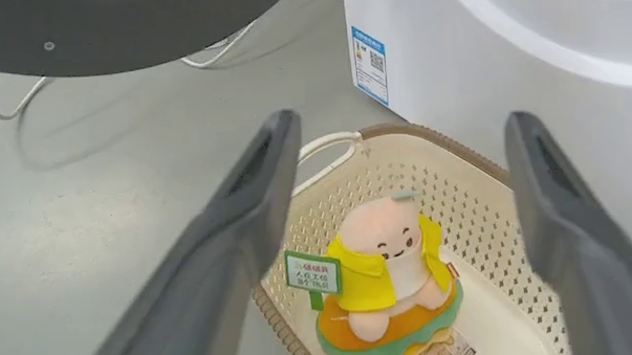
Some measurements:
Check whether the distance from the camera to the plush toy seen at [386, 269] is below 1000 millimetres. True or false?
True.
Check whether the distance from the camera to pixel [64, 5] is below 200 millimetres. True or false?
False.
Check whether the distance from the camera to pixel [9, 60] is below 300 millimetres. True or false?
False.
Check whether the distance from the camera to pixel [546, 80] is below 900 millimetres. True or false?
True.
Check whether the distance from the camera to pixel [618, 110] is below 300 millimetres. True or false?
False.
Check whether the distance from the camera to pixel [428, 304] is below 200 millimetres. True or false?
False.
